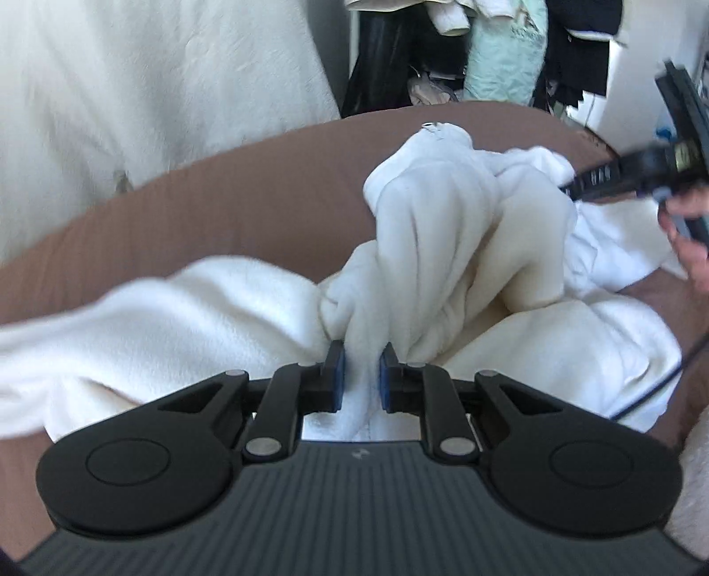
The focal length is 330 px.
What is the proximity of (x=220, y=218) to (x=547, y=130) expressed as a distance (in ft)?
2.142

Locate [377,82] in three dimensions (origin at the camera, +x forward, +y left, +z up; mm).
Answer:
(738, -48, 522)

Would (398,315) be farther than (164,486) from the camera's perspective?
Yes

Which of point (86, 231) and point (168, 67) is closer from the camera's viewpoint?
point (86, 231)

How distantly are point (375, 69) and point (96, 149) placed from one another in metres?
0.665

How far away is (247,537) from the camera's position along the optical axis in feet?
0.127

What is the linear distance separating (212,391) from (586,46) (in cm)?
170.8

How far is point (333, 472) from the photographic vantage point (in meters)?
0.055

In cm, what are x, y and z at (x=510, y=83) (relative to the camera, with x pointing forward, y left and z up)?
(85.4, -49.6, 66.0)

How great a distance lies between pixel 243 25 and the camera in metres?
0.445

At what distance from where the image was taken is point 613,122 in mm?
2162

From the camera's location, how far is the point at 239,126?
56.4cm

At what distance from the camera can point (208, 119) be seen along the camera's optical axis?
52.5 centimetres

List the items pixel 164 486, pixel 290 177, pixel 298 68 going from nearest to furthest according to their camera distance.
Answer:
1. pixel 164 486
2. pixel 290 177
3. pixel 298 68

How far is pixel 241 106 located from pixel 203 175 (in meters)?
0.242

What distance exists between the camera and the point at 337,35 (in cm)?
71.2

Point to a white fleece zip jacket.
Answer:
(448,248)

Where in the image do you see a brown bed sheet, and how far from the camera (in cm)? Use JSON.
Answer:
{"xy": [248, 213], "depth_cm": 35.2}

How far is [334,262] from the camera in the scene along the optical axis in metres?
0.305
